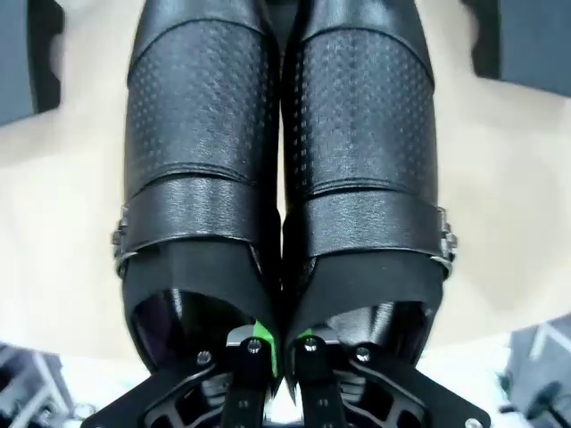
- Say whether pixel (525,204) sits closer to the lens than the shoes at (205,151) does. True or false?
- False
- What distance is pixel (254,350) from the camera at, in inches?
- Looks like 4.1in.
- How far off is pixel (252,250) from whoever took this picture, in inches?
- 4.2in or so.
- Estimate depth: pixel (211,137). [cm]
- That's 10.7cm.
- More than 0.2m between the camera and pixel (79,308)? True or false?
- True
